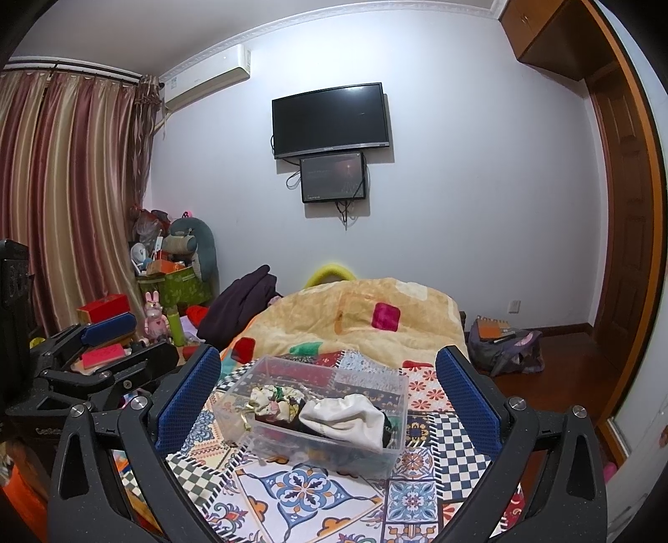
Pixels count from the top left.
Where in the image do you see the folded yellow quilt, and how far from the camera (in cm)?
(376, 318), 78.5 cm

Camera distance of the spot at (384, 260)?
158.7 cm.

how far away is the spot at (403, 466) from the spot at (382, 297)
59.0 cm.

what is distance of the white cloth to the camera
27.6 cm.

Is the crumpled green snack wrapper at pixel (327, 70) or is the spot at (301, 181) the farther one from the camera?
Not in view.

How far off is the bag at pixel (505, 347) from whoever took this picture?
111.0 cm.

